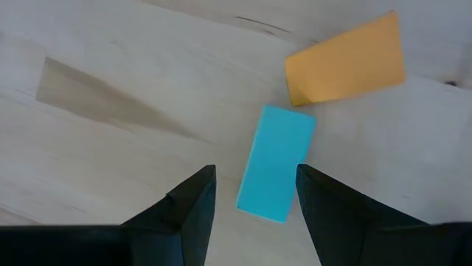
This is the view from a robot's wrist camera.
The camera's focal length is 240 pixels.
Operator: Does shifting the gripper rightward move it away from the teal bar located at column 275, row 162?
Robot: No
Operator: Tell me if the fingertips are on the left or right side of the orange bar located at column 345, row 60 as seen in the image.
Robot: left
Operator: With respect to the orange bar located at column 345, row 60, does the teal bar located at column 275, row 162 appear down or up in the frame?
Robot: down
